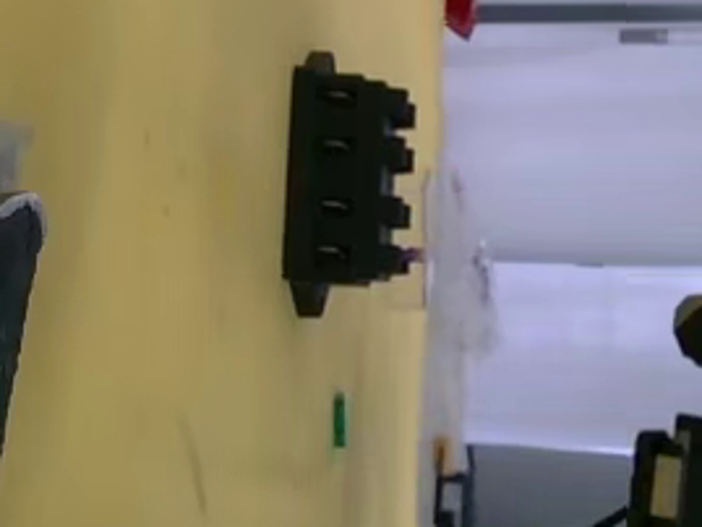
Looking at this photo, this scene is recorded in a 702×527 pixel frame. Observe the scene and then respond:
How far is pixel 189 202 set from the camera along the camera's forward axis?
0.675 ft

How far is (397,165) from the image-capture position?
321 millimetres

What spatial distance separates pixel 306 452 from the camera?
33.6 cm

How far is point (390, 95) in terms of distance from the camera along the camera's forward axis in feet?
1.03

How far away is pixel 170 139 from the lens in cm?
19.3

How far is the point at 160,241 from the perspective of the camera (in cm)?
18.8

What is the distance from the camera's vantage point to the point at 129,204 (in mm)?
172
